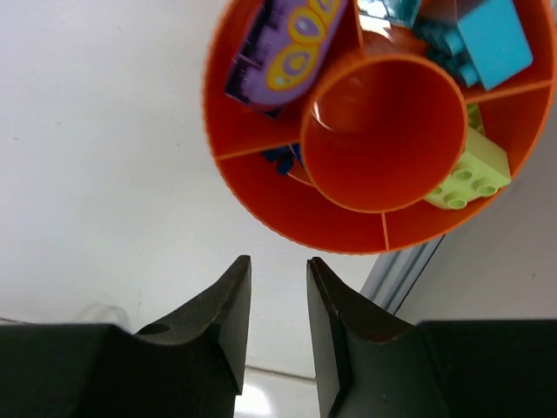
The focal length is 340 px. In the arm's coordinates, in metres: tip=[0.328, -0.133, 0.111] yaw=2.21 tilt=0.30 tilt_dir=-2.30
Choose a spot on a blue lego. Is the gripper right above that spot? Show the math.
Blue lego: at (482, 48)
Going straight down, the gripper lands at: (287, 175)
Error right in the image ~ 0.079 m
Error up in the image ~ 0.082 m
Image right, in the arm's axes = (cos(yaw), sin(yaw)) = (cos(2.21), sin(2.21)) = (-0.597, 0.803)
Image up, in the arm's axes = (-sin(yaw), cos(yaw)) = (-0.803, -0.597)
Move = error right * image right + error up * image up = 0.079 * (-0.597, 0.803) + 0.082 * (-0.803, -0.597) = (-0.113, 0.014) m
New position = tip + move = (0.328, -0.133) + (-0.113, 0.014) = (0.215, -0.119) m
Distance to move = sqrt((-0.113)**2 + 0.014**2) = 0.114 m
Lined up (within 0.02 m)? 0.114 >= 0.02, so no
